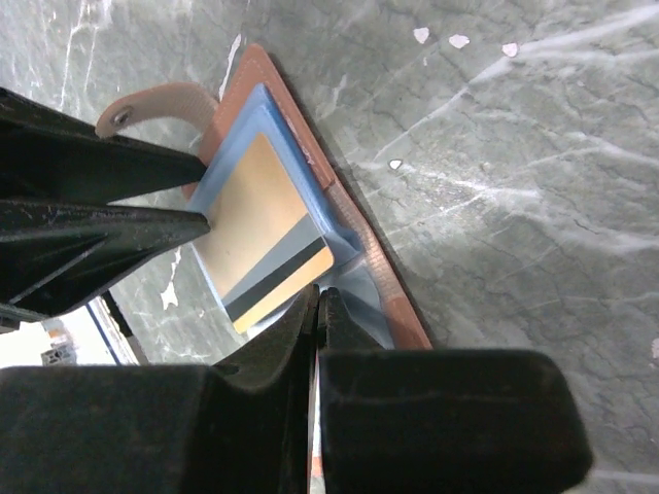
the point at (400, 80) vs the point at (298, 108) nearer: the point at (400, 80)
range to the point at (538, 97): 91 millimeters
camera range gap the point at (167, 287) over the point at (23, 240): 136 millimeters
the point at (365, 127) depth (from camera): 126 millimeters
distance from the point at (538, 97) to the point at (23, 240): 173 millimeters
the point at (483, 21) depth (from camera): 94 millimeters
